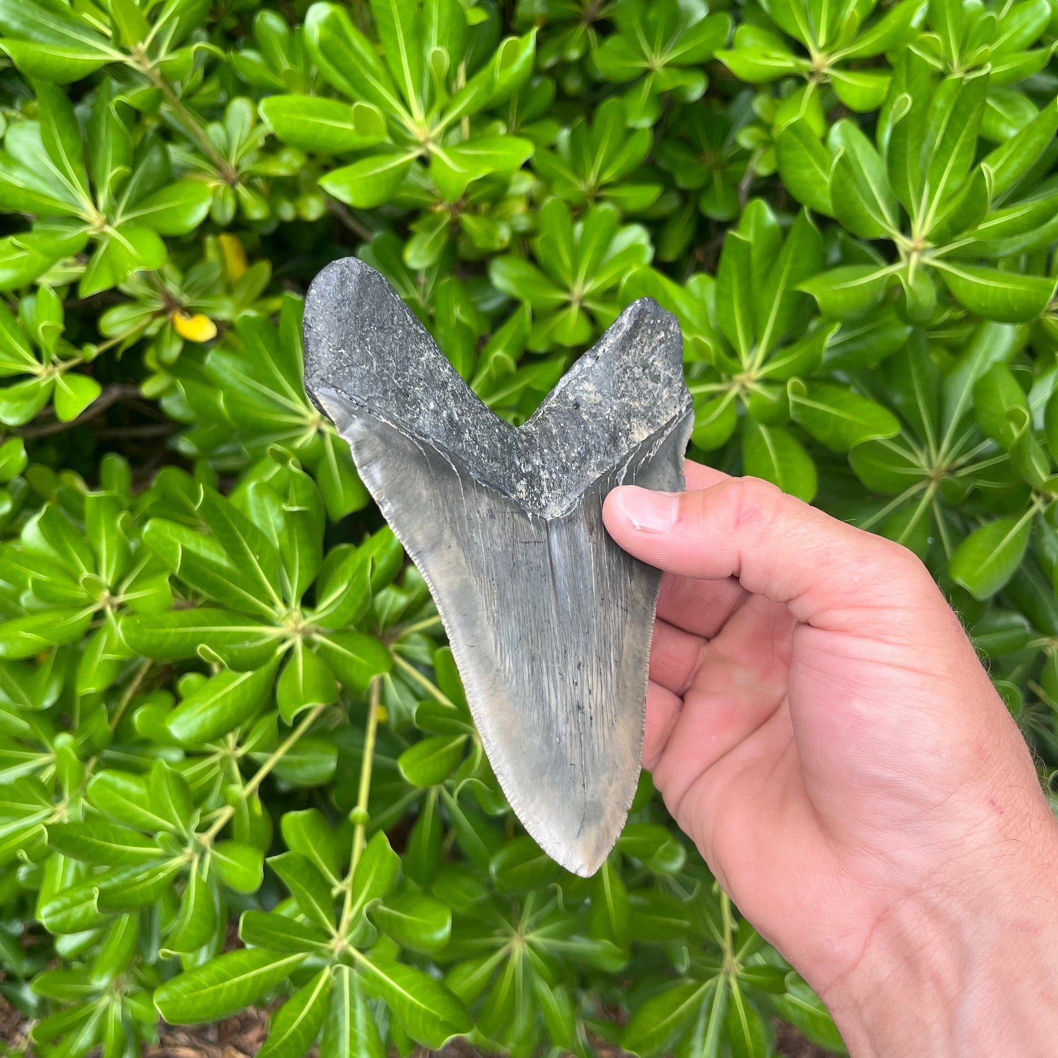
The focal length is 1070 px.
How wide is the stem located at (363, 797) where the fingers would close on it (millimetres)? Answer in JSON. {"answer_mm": 4}
